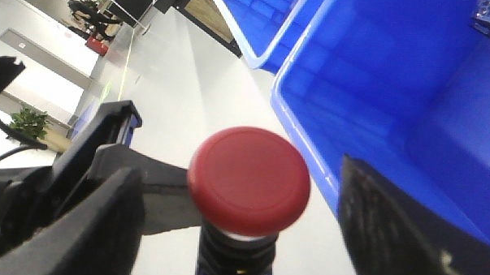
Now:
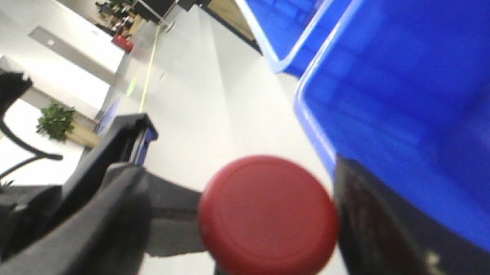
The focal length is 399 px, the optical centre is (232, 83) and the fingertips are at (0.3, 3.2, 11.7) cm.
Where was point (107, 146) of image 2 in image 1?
[94, 132]
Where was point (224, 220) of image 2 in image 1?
[212, 180]
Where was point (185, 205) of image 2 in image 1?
[171, 181]
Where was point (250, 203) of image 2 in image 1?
[234, 163]
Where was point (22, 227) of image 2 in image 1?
[19, 201]
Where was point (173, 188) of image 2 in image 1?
[160, 165]
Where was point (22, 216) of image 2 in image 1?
[19, 191]
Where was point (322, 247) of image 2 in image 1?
[298, 198]
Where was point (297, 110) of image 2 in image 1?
[274, 103]
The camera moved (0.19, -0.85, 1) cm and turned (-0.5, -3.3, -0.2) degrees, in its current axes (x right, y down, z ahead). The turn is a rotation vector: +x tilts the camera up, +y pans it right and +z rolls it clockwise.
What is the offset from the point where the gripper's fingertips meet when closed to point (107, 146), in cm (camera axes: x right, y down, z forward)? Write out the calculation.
In image 1: (94, 132)
Lens distortion: small
Corrected for the turn = (94, 132) rotated by (0.5, 3.3, 0.2) degrees = (119, 127)
Shift in y = 127 - 146 = -19 px
Pixels from centre = 127 - 83 = 44 px
Depth = (focal length * move down - pixels from centre * move ahead) / shift = (399 * (-0.85) - 44 * 1) / (-19) = (-339.15 - 44) / (-19) = -383.15 / (-19) = 20.2 cm
Right of the camera = (x - centre x) * depth / focal length = (107 - 232) * 20.2 / 399 = -6.3 cm
Down from the camera = (y - centre y) * depth / focal length = (146 - 83) * 20.2 / 399 = 3.2 cm
From the fingertips = (right, down, depth) - fingertips = (-6.3, 3.2, 20.2) - (0.3, 3.2, 11.7) = (-6.6, 0.0, 8.5) cm
If I closed now, would that point be between the fingertips? no
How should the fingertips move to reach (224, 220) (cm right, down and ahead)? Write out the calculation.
In image 1: (212, 180)
Lens distortion: small
Corrected for the turn = (212, 180) rotated by (0.5, 3.3, 0.2) degrees = (235, 176)
Shift in y = 176 - 220 = -44 px
Pixels from centre = 176 - 83 = 93 px
Depth = (focal length * move down - pixels from centre * move ahead) / shift = (399 * (-0.85) - 93 * 1) / (-44) = (-339.15 - 93) / (-44) = -432.15 / (-44) = 9.8 cm
Right of the camera = (x - centre x) * depth / focal length = (224 - 232) * 9.8 / 399 = -0.2 cm
Down from the camera = (y - centre y) * depth / focal length = (220 - 83) * 9.8 / 399 = 3.4 cm
From the fingertips = (right, down, depth) - fingertips = (-0.2, 3.4, 9.8) - (0.3, 3.2, 11.7) = (-0.5, 0.2, -1.9) cm
If I closed now, would that point be between the fingertips? yes
